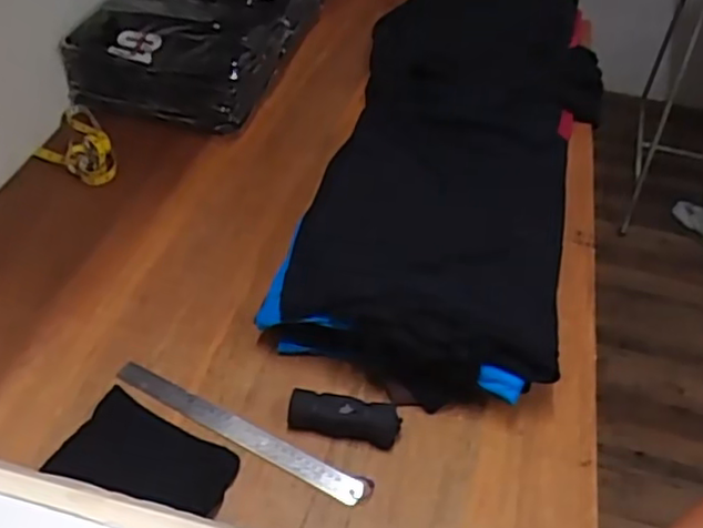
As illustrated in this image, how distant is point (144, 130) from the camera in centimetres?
119.2

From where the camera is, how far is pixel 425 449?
0.809 m

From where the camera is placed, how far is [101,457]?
0.757 meters

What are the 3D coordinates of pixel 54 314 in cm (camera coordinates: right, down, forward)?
(-38.2, 6.5, 90.8)

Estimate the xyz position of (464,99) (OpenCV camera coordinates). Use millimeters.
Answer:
(191, -279, 1194)

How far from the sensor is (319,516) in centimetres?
74.8

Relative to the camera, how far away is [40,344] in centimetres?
88.2

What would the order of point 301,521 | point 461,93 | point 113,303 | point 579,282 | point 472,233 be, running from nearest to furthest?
point 301,521 < point 113,303 < point 579,282 < point 461,93 < point 472,233

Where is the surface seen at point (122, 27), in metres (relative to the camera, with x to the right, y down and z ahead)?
(-0.378, -0.390, 1.162)

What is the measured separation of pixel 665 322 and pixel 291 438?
1596 mm

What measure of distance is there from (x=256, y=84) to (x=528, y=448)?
0.728 metres

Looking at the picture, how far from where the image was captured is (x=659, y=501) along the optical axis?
1.659m

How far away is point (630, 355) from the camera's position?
1950 mm

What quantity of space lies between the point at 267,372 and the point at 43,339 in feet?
0.942

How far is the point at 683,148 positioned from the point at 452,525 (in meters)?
2.153

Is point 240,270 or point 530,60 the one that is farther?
point 530,60

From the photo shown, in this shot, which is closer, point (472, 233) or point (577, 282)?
point (577, 282)

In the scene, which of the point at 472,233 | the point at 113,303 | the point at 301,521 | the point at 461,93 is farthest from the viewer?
the point at 472,233

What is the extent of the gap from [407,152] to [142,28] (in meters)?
0.483

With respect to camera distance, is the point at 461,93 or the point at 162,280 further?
the point at 461,93

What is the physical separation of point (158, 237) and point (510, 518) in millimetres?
604

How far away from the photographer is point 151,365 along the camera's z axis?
878 millimetres

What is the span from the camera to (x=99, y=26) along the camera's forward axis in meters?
1.157
